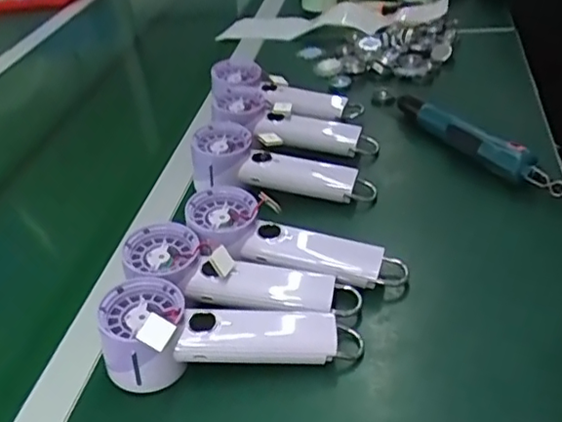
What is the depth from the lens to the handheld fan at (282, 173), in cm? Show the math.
Edges: (192, 169), (374, 185)
True size parallel to the image plane ≈ 19.3 cm
Size in pixels = √((374 - 192)² + (185 - 169)²) = 183 px
Focal length ≈ 580 px
Distance = focal length × true size / size in pixels = 580 × 19.3 / 183 = 61.2 cm
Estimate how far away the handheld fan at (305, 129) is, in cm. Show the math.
Edges: (212, 95), (378, 154)
True size parallel to the image plane ≈ 20.3 cm
Size in pixels = √((378 - 212)² + (154 - 95)²) = 176 px
Distance = focal length × true size / size in pixels = 580 × 20.3 / 176 = 66.9 cm
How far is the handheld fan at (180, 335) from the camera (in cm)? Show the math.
Edges: (102, 353), (335, 316)
True size parallel to the image plane ≈ 17.9 cm
Size in pixels = √((335 - 102)² + (353 - 316)²) = 236 px
Distance = focal length × true size / size in pixels = 580 × 17.9 / 236 = 44.0 cm
